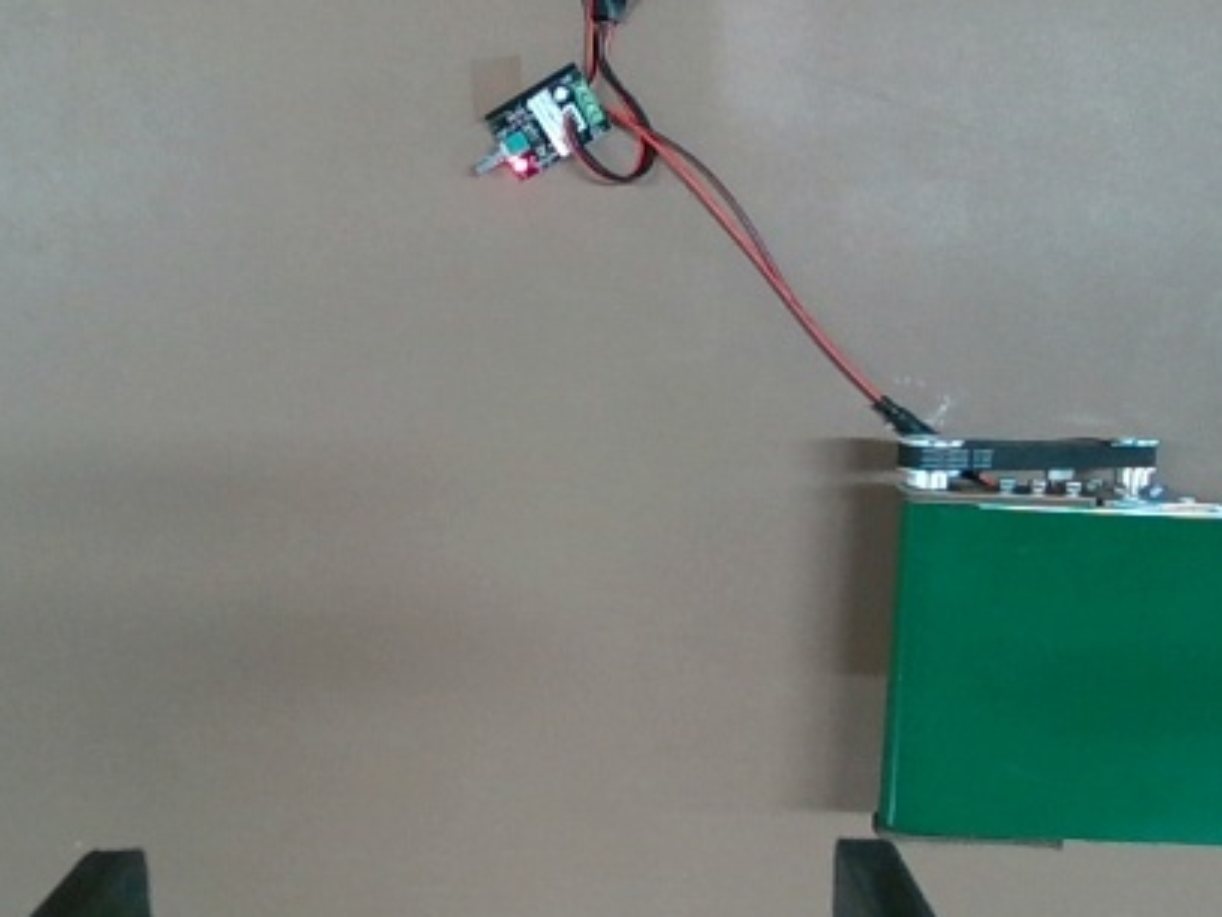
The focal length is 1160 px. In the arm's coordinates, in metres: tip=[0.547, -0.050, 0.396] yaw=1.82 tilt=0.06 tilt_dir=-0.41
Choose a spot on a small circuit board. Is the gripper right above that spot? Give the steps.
Small circuit board: pixel (540, 127)
Spot straight below the gripper: (582, 447)
Offset right in the image ~ -0.016 m
Offset up in the image ~ 0.152 m
Image right, in the arm's axes = (cos(yaw), sin(yaw)) = (cos(1.82), sin(1.82)) = (-0.247, 0.969)
Image up, in the arm's axes = (-sin(yaw), cos(yaw)) = (-0.969, -0.247)
Move = offset right * image right + offset up * image up = -0.016 * (-0.247, 0.969) + 0.152 * (-0.969, -0.247) = (-0.143, -0.053) m
Goal = tip + move = (0.547, -0.050) + (-0.143, -0.053) = (0.404, -0.103) m
Distance to move = sqrt((-0.143)**2 + (-0.053)**2) = 0.153 m
Lined up (within 0.02 m)? 0.153 >= 0.02, so no
